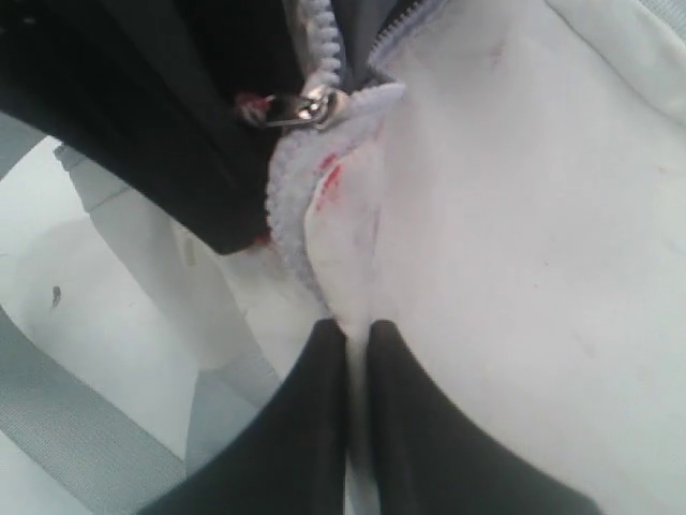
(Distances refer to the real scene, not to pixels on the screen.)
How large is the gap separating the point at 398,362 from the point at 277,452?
0.032 meters

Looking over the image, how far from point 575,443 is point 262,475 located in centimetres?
20.4

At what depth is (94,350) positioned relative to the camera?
0.831 feet

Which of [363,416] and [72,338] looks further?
[72,338]

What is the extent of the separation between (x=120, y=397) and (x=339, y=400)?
19.8 centimetres

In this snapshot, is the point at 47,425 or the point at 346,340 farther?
the point at 47,425

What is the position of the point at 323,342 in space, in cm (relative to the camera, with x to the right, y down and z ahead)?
(-0.4, 2.2, 10.5)

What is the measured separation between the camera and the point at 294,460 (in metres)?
0.068

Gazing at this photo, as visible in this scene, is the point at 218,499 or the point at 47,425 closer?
the point at 218,499

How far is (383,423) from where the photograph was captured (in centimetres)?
7.7

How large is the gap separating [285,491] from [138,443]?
0.215 meters

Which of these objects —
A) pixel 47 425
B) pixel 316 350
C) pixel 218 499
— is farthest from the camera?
pixel 47 425

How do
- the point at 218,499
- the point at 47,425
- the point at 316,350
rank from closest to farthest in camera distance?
the point at 218,499 → the point at 316,350 → the point at 47,425

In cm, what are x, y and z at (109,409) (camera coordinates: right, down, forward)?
(-10.7, 8.1, 24.5)

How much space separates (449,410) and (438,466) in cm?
1.4

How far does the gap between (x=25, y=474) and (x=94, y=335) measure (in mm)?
68

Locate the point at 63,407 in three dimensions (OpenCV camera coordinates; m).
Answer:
(-0.130, 0.081, 0.250)

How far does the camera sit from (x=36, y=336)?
257 mm

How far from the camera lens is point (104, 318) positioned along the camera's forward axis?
0.842 ft

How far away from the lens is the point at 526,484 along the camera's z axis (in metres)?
0.060

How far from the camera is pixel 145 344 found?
252 mm

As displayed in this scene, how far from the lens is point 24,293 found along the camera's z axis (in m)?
0.265

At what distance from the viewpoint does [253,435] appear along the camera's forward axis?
0.075 meters
